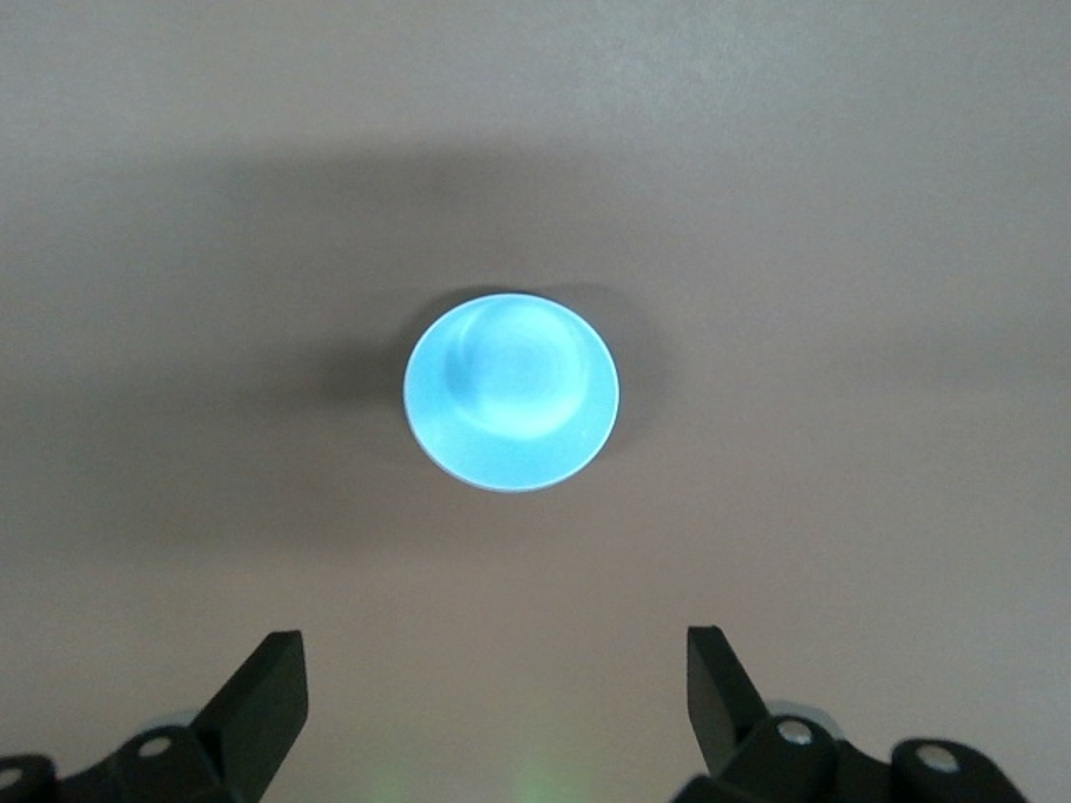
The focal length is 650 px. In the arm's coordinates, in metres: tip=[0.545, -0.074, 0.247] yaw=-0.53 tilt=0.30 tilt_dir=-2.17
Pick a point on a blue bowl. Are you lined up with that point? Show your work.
Blue bowl: at (511, 377)
Spot straight below the gripper: (525, 340)
Error right in the image ≈ -0.009 m
Error up in the image ≈ -0.024 m
Image right, in the arm's axes = (cos(yaw), sin(yaw)) = (cos(-0.53), sin(-0.53)) = (0.863, -0.506)
Image up, in the arm's axes = (-sin(yaw), cos(yaw)) = (0.506, 0.863)
Move = error right × image right + error up × image up = -0.009 × (0.863, -0.506) + (-0.024) × (0.506, 0.863) = (-0.020, -0.016) m
Goal = tip + move = (0.545, -0.074) + (-0.020, -0.016) = (0.525, -0.090) m
Distance to move = √((-0.020)² + (-0.016)²) = 0.026 m
Lined up (within 0.02 m)? 0.026 ≥ 0.02, so no
